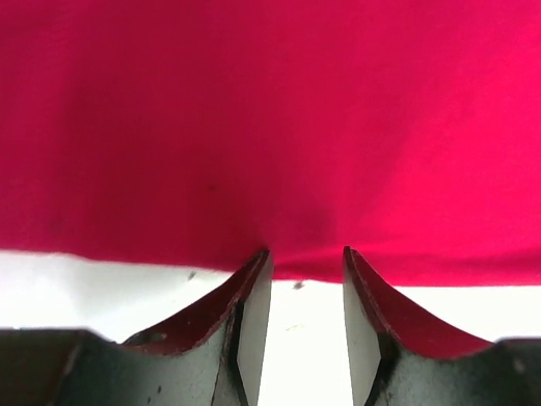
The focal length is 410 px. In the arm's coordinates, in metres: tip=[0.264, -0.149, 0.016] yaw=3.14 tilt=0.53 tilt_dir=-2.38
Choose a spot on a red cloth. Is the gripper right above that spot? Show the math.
Red cloth: at (302, 95)
Spot straight below the gripper: (294, 248)
Error right in the picture ≈ 0.005 m
Error up in the picture ≈ 0.058 m
Picture right, in the arm's axes = (cos(yaw), sin(yaw)) = (cos(3.14), sin(3.14)) = (-1.000, 0.002)
Picture up, in the arm's axes = (-sin(yaw), cos(yaw)) = (-0.002, -1.000)
Move = error right × picture right + error up × picture up = 0.005 × (-1.000, 0.002) + 0.058 × (-0.002, -1.000) = (-0.005, -0.058) m
New position = tip + move = (0.264, -0.149) + (-0.005, -0.058) = (0.259, -0.207) m
Length of the move = √((-0.005)² + (-0.058)²) = 0.058 m
Lined up (within 0.02 m)? 0.058 ≥ 0.02, so no
